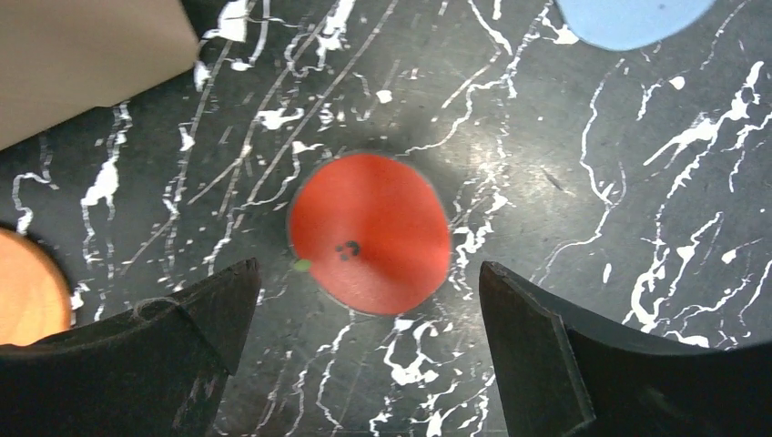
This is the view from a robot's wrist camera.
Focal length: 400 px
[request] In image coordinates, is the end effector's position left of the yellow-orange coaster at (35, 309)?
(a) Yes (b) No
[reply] (b) No
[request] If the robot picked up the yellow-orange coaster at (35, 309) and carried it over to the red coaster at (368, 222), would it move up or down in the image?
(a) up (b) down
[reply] (a) up
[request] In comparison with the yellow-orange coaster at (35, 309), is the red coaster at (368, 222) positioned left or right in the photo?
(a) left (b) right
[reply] (b) right
